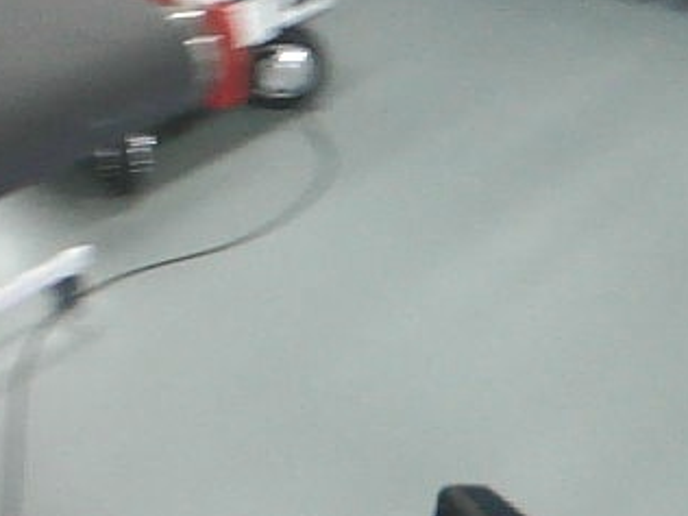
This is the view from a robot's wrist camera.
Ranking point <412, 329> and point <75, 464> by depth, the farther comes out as point <412, 329>.
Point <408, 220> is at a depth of 2.1 metres.
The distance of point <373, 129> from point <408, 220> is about 0.4 metres.
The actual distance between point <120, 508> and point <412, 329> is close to 0.6 metres.
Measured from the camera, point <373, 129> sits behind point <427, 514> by 0.9 metres.
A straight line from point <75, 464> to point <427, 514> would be 0.5 metres long.
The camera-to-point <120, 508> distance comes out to 1.4 metres.
